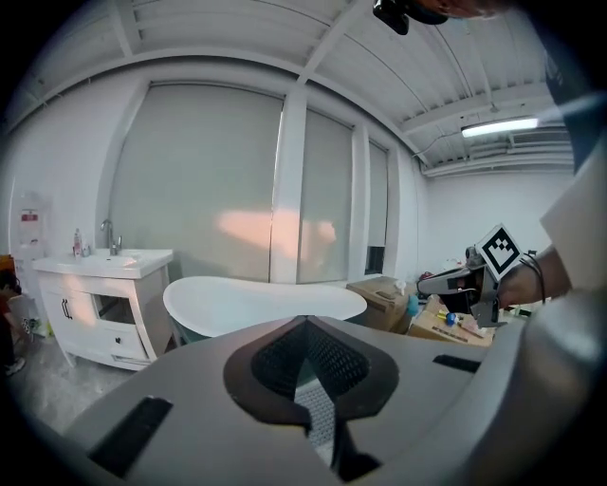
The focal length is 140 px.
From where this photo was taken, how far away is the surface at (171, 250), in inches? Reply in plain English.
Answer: I'd estimate 33.2 inches.
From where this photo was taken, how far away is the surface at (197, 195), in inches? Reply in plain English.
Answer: I'd estimate 39.5 inches.
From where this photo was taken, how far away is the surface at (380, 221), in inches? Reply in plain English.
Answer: I'd estimate 82.5 inches.
